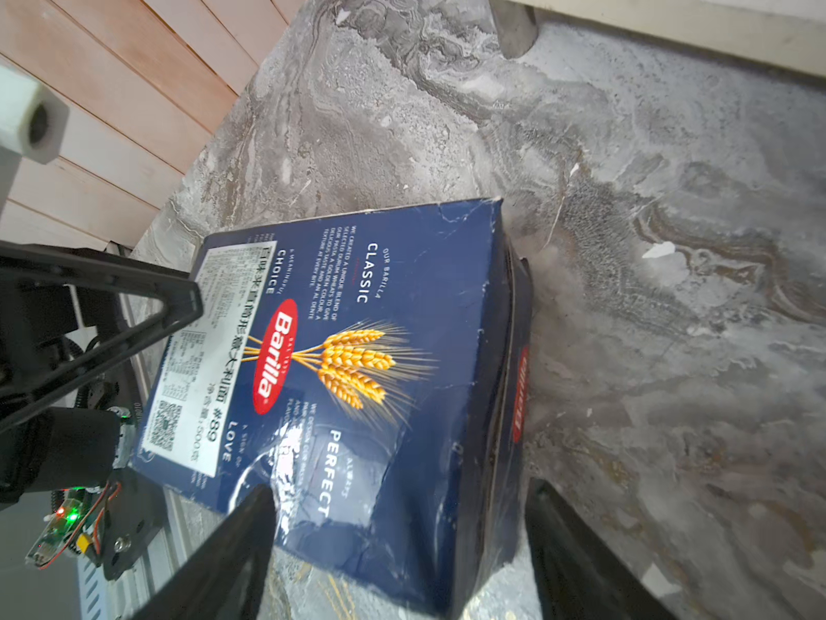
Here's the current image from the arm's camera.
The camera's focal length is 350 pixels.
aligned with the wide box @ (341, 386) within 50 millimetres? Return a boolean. true
